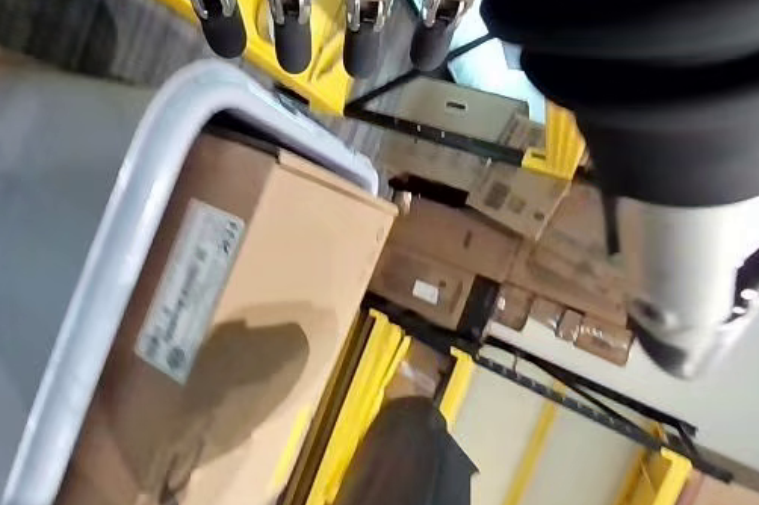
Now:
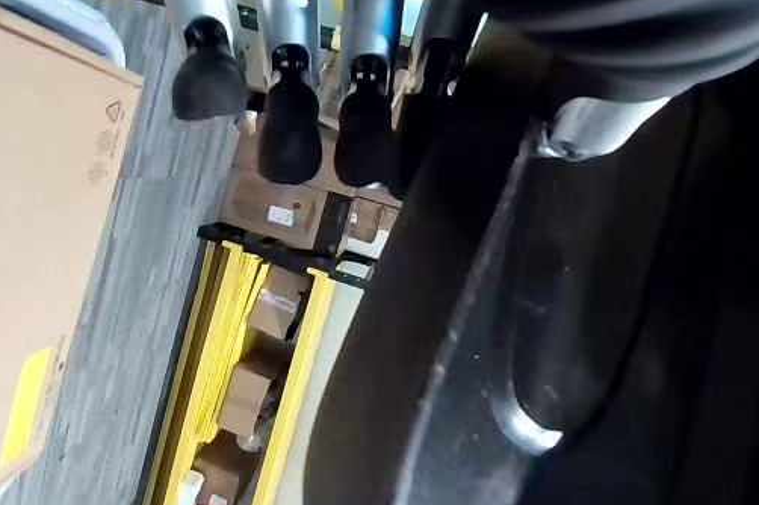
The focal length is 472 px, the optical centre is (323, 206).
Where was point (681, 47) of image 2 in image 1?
on the gripper
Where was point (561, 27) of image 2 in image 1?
on the gripper
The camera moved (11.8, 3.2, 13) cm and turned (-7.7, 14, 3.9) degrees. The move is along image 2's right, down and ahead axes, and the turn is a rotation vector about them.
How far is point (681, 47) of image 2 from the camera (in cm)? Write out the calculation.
Match in image 1: it moves with the camera, so can't triangulate
Depth by eye ~ 6.2 cm
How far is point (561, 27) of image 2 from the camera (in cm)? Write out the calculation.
Match in image 1: it moves with the camera, so can't triangulate
Depth by eye ~ 6.4 cm
